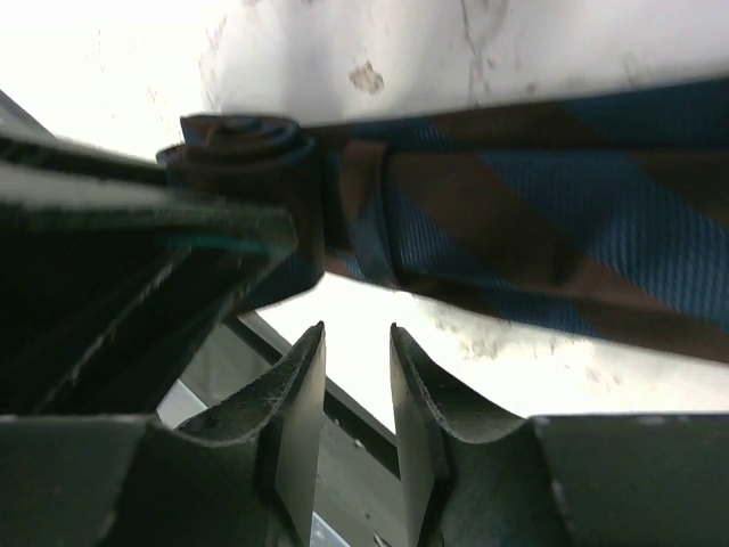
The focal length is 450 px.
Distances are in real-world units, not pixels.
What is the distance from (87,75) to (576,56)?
0.22m

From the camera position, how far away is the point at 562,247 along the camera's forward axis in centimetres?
10.0

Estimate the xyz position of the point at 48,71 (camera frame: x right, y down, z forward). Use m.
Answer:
(-0.169, -0.110, 0.238)

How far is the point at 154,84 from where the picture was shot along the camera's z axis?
186 mm

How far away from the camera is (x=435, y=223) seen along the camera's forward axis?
0.12 meters

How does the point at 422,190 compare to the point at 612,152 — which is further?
the point at 422,190

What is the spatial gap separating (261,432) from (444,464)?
28 mm

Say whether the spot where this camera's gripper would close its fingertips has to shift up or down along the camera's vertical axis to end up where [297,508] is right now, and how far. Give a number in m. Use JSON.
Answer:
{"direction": "down", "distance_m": 0.023}

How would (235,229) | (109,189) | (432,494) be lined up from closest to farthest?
(432,494) → (109,189) → (235,229)

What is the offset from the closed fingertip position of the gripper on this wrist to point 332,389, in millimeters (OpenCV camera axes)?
(-13, 37, 77)

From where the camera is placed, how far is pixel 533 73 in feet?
0.32

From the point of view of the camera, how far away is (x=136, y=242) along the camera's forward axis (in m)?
0.09

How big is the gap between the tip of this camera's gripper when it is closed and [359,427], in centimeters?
9.9

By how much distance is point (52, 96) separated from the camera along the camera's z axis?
250 mm

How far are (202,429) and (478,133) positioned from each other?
0.09m

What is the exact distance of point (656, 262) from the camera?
0.09 metres

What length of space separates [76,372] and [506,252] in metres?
0.10

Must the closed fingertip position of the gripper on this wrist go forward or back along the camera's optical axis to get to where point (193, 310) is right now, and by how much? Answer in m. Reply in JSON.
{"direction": "back", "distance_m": 0.040}

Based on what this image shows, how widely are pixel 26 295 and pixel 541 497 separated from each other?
85mm

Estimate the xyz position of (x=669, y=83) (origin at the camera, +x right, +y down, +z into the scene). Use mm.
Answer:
(58, -36, 83)

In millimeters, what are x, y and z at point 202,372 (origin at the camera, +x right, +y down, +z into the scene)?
(-110, 67, 305)

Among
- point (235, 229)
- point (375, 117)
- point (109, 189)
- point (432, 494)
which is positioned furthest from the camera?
point (375, 117)

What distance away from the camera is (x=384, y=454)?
0.23 m

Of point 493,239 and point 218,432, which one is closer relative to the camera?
point 218,432

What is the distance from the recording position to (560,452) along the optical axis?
0.03 metres

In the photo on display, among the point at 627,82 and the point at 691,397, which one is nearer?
the point at 627,82

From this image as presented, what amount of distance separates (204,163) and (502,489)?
4.22 inches
